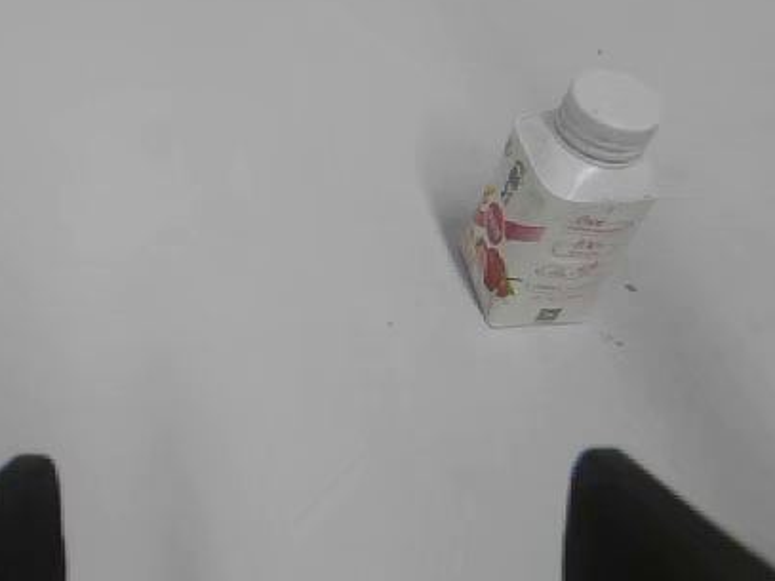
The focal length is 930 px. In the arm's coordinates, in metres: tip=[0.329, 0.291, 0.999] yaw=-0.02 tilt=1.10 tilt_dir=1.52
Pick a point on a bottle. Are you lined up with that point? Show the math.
Bottle: at (558, 223)
Where the gripper would land, going straight down: below the image
Gap right in the image ≈ 0.110 m
Gap up in the image ≈ 0.204 m
Image right, in the arm's axes = (cos(yaw), sin(yaw)) = (cos(-0.02), sin(-0.02)) = (1.000, -0.020)
Image up, in the arm's axes = (-sin(yaw), cos(yaw)) = (0.020, 1.000)
Move = gap right × image right + gap up × image up = 0.110 × (1.000, -0.020) + 0.204 × (0.020, 1.000) = (0.114, 0.202) m
Goal = tip + move = (0.329, 0.291) + (0.114, 0.202) = (0.443, 0.493) m
Distance to move = √(0.114² + 0.202²) = 0.232 m
Lined up (within 0.02 m)? 0.232 ≥ 0.02, so no
